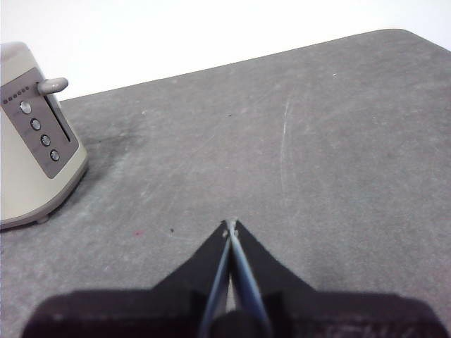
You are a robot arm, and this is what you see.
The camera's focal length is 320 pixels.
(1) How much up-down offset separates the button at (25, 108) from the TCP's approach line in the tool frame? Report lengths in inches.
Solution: up by 0.3
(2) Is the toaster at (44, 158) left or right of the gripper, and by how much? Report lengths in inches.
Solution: left by 8.3
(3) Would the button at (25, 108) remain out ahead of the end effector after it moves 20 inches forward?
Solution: no
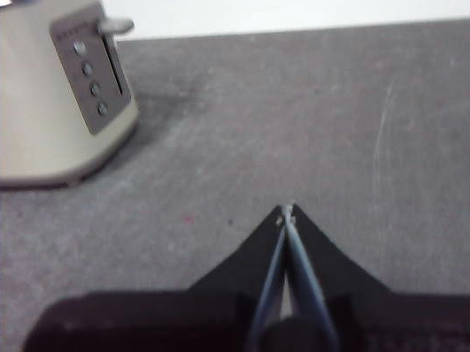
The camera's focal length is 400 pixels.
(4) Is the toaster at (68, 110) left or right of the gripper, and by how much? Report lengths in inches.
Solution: left by 7.6
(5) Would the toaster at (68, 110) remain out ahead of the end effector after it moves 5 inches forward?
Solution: yes
